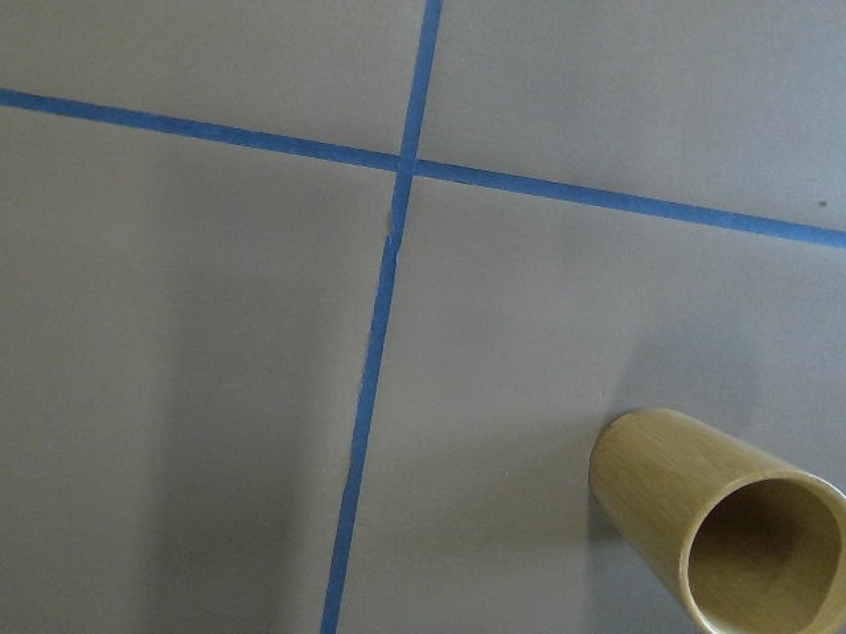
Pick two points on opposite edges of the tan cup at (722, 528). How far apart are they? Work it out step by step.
True size ≈ 8.0 cm
Opposite edges: (685, 608), (759, 450)
Apparent size = √((759 − 685)² + (608 − 450)²) = 174 px
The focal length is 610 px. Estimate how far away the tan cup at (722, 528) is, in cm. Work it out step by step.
Depth = focal length × true size ÷ apparent size = 610 × 8.0 ÷ 174 = 28.0 cm
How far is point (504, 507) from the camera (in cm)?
38.5
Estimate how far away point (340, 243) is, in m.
0.378
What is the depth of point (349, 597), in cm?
38.5
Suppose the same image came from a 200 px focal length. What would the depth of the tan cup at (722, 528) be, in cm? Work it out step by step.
Depth = focal length × true size ÷ apparent size = 200 × 8.0 ÷ 174 = 9.2 cm
